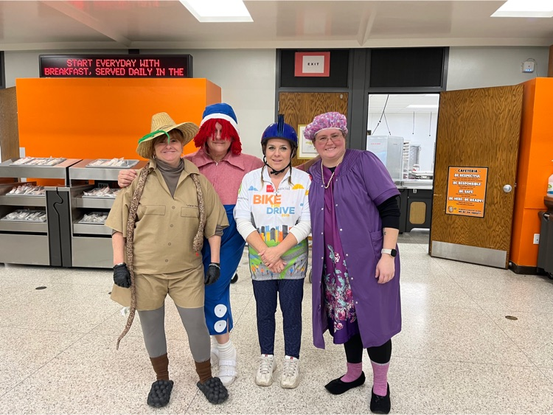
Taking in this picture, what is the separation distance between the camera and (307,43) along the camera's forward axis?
513 centimetres

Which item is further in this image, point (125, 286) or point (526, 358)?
point (526, 358)

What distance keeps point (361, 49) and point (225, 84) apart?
1.98 m

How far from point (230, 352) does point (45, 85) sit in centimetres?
447

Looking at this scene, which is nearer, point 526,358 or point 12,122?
point 526,358

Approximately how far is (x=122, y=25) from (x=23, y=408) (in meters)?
4.33

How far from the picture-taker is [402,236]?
6.33m

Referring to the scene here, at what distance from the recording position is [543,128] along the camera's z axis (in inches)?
160

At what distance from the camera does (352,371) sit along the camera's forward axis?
6.54 feet

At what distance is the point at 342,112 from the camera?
17.6 ft

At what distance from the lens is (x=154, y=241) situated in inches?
67.9

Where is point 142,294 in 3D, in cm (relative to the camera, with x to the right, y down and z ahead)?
(-62, 41, 173)

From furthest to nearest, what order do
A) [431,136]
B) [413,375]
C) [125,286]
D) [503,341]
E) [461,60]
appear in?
1. [431,136]
2. [461,60]
3. [503,341]
4. [413,375]
5. [125,286]

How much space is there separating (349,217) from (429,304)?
79.5 inches

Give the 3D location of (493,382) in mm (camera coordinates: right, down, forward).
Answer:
(1214, 977, 2076)

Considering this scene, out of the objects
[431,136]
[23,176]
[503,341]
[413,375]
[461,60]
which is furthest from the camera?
[431,136]

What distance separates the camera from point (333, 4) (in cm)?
388

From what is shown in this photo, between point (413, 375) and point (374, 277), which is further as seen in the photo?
point (413, 375)

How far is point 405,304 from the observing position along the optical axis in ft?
10.7

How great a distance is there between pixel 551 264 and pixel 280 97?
3.86m

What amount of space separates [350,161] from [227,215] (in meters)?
0.71

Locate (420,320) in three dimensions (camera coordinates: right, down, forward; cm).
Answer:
(113, 89, 292)

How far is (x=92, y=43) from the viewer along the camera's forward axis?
17.5 feet
